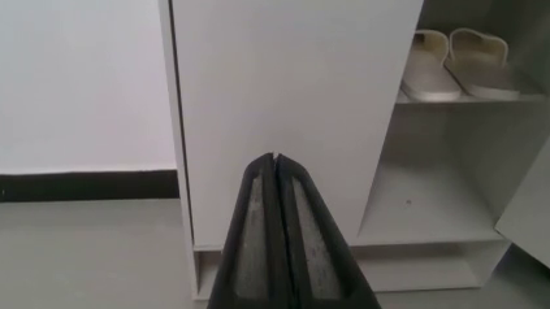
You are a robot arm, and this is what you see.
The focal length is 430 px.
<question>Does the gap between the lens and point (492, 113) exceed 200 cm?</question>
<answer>No.</answer>
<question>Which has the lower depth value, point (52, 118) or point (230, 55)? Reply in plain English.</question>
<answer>Should be point (230, 55).</answer>
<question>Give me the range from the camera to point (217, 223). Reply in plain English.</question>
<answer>Somewhere near 52.6 cm.</answer>
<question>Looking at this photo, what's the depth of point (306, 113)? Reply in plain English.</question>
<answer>44.9 cm, roughly.</answer>
